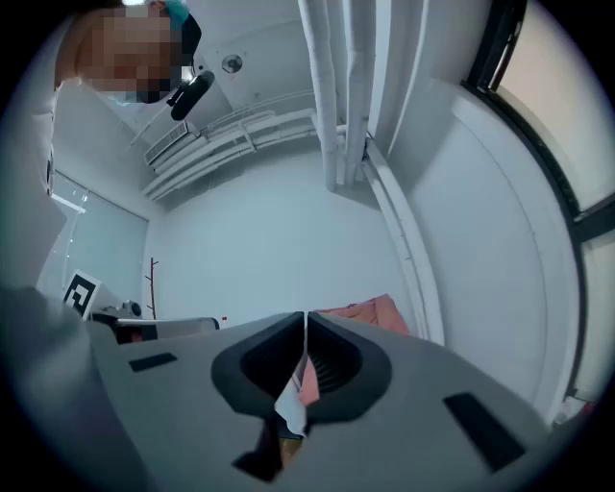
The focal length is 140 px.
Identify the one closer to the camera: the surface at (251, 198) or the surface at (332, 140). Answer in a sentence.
It's the surface at (332, 140).
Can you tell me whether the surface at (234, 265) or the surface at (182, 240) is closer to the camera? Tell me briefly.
The surface at (234, 265), I think.
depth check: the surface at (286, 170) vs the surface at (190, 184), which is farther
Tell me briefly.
The surface at (190, 184), I'd say.
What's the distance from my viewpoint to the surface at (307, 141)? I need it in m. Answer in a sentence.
It's roughly 1.78 meters from the lens.
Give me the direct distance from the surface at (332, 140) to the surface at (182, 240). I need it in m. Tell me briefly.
Looks like 2.22 meters.
